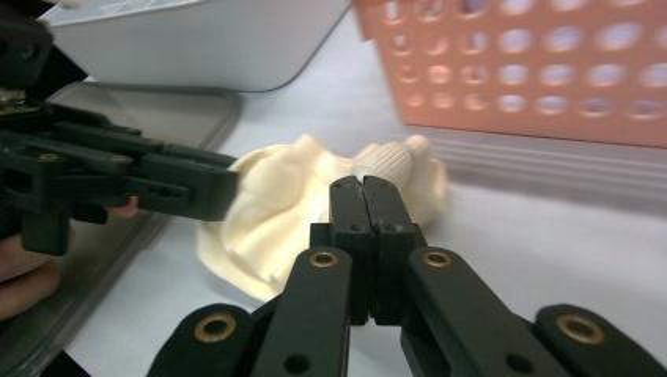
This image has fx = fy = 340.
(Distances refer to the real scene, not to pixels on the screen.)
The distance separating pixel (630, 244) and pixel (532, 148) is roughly 5.5 cm.
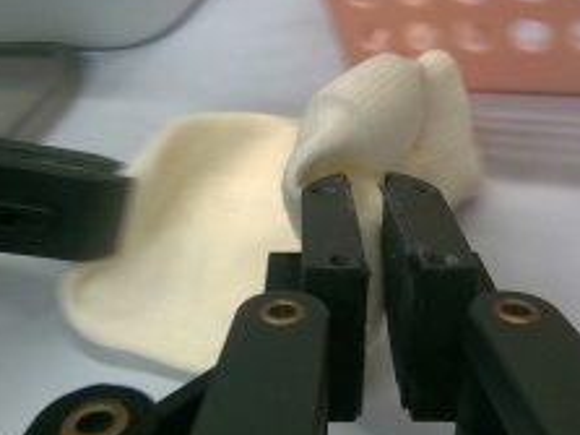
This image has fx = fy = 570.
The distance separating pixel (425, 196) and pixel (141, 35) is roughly 19.7 cm.
